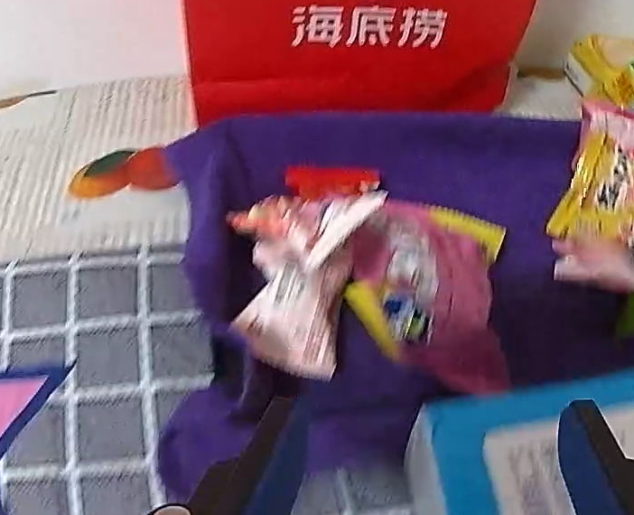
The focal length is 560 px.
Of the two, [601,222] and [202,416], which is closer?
[202,416]

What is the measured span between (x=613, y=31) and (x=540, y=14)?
0.096m

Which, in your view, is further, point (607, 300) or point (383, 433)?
point (607, 300)

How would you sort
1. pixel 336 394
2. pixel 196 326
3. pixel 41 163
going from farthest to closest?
pixel 41 163, pixel 196 326, pixel 336 394

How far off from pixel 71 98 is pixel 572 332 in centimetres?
41.1

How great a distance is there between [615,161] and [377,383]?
7.49 inches

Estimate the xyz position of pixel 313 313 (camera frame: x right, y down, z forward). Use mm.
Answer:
(-2, 27, 265)

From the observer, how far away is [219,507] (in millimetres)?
81

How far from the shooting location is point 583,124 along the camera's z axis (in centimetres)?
34.5

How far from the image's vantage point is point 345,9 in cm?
31.2

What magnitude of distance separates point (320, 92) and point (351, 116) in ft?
0.098

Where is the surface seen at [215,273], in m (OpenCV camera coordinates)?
(-0.049, 0.007, 0.265)

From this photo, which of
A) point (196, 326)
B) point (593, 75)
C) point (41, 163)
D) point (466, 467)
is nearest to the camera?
point (466, 467)

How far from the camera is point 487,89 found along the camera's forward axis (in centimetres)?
37.6

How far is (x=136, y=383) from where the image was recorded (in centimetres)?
26.4

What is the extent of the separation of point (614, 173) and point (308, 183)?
0.182 m

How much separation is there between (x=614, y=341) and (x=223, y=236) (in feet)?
0.738

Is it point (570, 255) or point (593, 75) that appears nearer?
point (570, 255)

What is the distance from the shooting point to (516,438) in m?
0.189

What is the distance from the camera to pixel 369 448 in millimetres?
229

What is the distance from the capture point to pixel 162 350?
0.905 feet

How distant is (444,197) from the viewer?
34.6cm

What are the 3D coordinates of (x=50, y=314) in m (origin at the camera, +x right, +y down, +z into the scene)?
(-0.151, 0.030, 0.284)
